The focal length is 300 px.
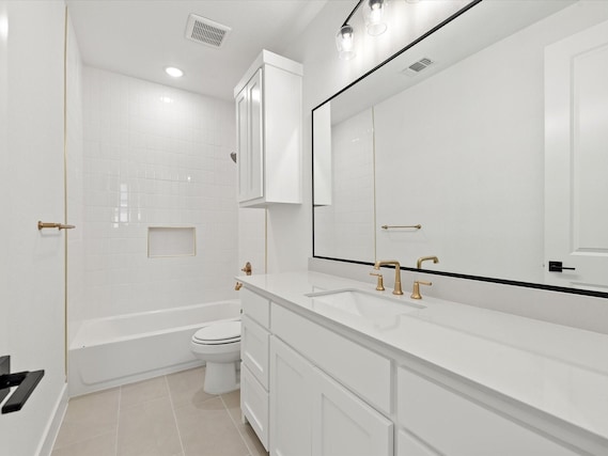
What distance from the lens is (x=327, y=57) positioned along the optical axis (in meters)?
1.88

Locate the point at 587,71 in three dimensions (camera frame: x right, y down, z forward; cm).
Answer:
(78, -43, 81)

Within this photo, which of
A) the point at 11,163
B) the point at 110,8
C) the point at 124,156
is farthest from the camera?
the point at 124,156

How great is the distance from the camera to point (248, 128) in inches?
85.0

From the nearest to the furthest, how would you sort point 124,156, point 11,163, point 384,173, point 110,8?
point 11,163, point 384,173, point 110,8, point 124,156

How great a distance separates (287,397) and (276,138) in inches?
59.5

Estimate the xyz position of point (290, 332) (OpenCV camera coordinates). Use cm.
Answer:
(-6, 42, 120)

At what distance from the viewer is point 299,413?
1.13m

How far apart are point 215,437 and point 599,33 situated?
231cm

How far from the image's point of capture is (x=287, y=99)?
2.04 metres

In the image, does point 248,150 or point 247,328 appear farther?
point 248,150

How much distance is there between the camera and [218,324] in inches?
96.2

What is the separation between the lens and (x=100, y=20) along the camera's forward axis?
2110 mm

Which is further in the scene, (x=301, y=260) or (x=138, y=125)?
(x=138, y=125)

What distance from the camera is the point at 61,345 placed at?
187 centimetres

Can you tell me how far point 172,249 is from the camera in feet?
10.4

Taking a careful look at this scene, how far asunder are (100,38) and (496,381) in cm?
312

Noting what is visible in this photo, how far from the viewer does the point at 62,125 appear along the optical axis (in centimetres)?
184

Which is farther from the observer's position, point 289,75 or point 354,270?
point 289,75

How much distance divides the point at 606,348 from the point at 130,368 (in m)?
2.73

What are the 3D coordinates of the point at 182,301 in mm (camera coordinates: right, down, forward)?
(-1277, 773, 3151)

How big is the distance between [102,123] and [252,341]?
2.52 m

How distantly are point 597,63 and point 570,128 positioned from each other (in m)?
0.17
